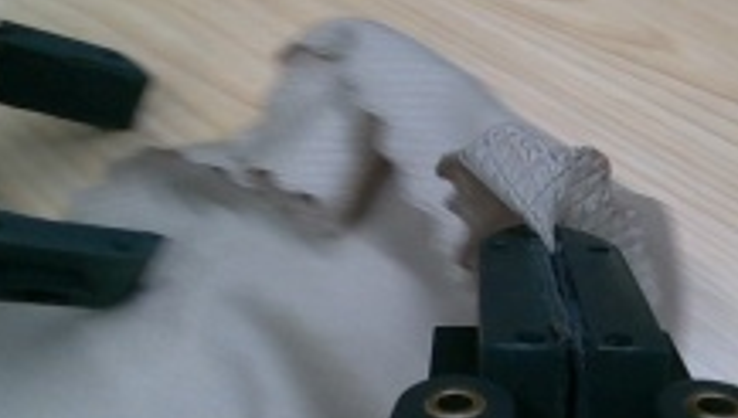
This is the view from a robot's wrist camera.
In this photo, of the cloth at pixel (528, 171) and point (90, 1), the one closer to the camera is the cloth at pixel (528, 171).
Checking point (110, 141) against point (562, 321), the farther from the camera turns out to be point (110, 141).
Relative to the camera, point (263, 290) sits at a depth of 8 inches.
